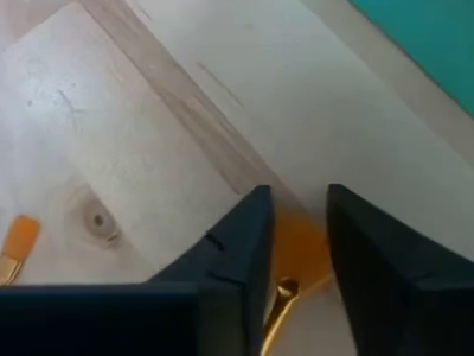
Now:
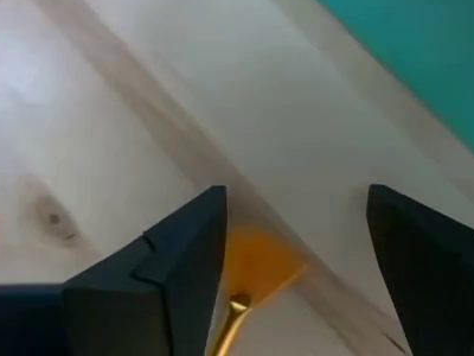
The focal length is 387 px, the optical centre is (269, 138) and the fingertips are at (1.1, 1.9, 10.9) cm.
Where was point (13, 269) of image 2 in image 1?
[59, 269]
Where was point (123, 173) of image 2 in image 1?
[166, 175]
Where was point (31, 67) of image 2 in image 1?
[82, 74]
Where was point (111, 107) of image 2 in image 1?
[155, 112]
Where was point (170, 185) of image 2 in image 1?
[208, 186]
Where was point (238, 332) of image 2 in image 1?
[285, 319]
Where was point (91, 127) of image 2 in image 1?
[137, 131]
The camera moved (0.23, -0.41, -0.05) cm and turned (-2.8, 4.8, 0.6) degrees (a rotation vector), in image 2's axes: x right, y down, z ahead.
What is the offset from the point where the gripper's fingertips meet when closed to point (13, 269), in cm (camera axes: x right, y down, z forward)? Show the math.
Same point in image 1: (59, 269)
Lens distortion: small, but the parallax is too slight for a reliable depth
Depth ≈ 10.6 cm
Right of the camera = (x - centre x) · depth / focal length = (13 - 269) · 10.6 / 387 = -7.0 cm
Down from the camera = (y - centre y) · depth / focal length = (269 - 138) · 10.6 / 387 = 3.6 cm
Offset = (right, down, depth) - fingertips = (-7.0, 3.6, 10.6) - (1.1, 1.9, 10.9) = (-8.1, 1.7, -0.3) cm
Between the fingers? no
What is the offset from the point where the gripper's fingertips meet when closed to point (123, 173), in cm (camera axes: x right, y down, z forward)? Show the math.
Same point in image 1: (166, 175)
Lens distortion: small, but the parallax is too slight for a reliable depth
Depth ≈ 11.2 cm
Right of the camera = (x - centre x) · depth / focal length = (123 - 269) · 11.2 / 387 = -4.2 cm
Down from the camera = (y - centre y) · depth / focal length = (173 - 138) · 11.2 / 387 = 1.0 cm
Offset = (right, down, depth) - fingertips = (-4.2, 1.0, 11.2) - (1.1, 1.9, 10.9) = (-5.3, -0.9, 0.3) cm
Between the fingers? no
